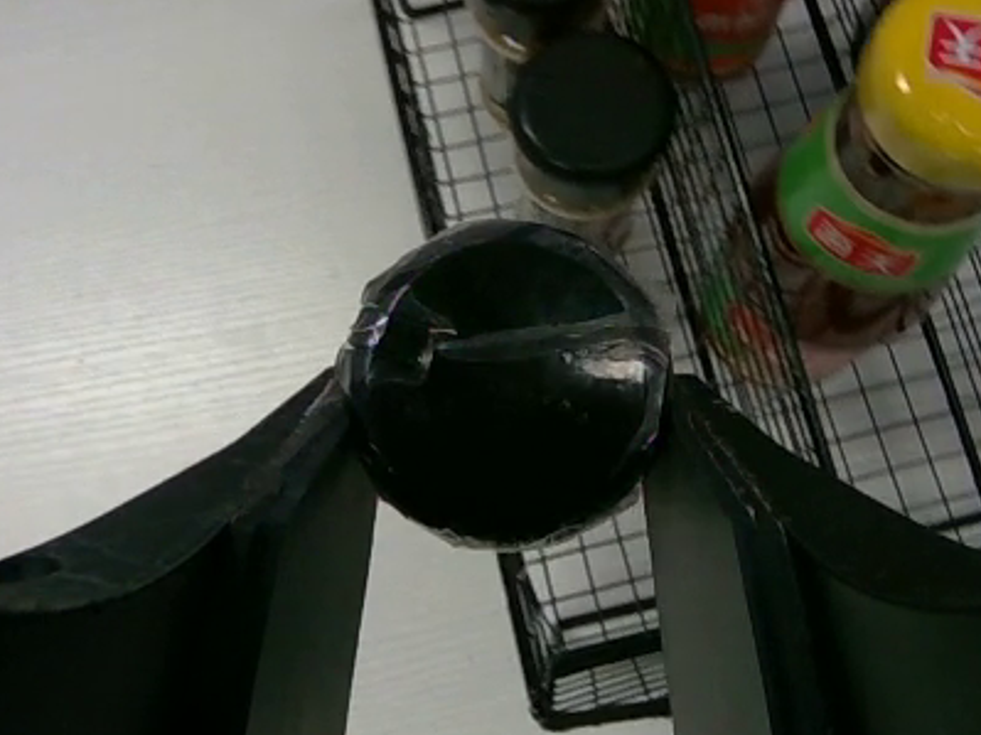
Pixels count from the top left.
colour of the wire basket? black
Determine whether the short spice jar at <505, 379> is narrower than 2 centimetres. no
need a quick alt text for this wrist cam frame A gripper holds a container with a shiny black lid over a pale surface, beside a wire basket of jars and bottles.
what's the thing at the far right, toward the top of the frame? It's a bottle or jar of dark contents with a cap and a printed label around its neck.
